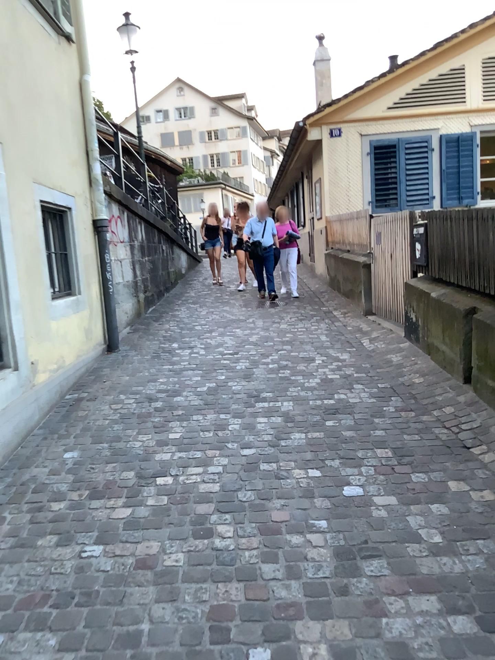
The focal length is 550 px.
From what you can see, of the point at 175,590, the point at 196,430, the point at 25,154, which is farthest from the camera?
the point at 25,154

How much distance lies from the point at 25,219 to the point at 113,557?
95.9 inches

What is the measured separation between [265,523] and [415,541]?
63 cm

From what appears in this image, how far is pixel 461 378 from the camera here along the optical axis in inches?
161

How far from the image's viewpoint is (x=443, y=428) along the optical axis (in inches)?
132

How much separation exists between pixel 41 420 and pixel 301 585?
244 cm

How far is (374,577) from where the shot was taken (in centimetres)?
203

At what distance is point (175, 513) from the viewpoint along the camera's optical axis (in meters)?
2.52

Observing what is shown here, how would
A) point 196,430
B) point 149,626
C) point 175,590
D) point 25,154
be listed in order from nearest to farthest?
point 149,626
point 175,590
point 196,430
point 25,154

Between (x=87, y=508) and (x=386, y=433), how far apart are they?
5.86 feet

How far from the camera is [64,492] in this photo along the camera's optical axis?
2.76 m

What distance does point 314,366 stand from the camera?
488cm

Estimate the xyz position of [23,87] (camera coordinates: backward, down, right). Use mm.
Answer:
(-3766, -1616, -1535)

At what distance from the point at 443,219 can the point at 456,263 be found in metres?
0.36

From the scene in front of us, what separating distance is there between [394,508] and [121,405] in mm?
2237

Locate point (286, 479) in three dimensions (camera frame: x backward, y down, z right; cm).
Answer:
(-281, 80, 20)

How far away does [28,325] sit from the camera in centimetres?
366

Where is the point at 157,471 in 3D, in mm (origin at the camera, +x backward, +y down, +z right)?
(-2943, 801, -479)

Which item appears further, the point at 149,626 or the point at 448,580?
the point at 448,580

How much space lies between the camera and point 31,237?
3809mm

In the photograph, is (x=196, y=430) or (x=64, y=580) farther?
(x=196, y=430)

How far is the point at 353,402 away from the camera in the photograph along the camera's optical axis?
12.9 ft
